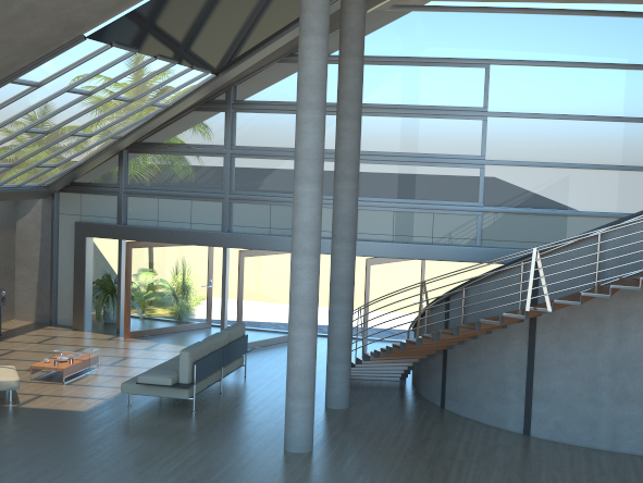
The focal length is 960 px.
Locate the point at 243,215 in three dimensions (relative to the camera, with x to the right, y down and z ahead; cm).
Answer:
(-154, -50, 1912)

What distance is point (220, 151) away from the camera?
62.8 feet

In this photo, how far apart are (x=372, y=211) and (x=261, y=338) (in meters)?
3.45

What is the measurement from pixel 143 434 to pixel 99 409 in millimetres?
1472

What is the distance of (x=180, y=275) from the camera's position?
810 inches

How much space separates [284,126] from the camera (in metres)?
18.7

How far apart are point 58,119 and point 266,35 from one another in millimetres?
3708

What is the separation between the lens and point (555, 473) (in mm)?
11884

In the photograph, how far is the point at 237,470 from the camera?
1167cm

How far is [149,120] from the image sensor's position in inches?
727

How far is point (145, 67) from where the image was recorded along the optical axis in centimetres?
1518

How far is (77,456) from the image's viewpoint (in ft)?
39.5

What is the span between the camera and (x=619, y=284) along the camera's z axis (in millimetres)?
11696

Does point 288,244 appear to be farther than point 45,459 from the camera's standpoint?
Yes

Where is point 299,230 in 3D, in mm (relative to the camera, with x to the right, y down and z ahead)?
(-272, -145, 12215)

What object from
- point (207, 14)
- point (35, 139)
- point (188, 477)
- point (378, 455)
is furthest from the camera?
point (35, 139)

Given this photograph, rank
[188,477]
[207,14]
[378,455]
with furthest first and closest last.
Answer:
1. [207,14]
2. [378,455]
3. [188,477]

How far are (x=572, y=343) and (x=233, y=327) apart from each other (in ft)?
19.0

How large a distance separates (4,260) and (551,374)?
1265cm

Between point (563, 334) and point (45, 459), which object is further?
point (563, 334)

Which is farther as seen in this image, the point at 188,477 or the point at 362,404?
the point at 362,404

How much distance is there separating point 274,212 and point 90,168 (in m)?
4.04

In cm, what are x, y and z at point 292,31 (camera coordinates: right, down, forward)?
(-50, -364, 1668)
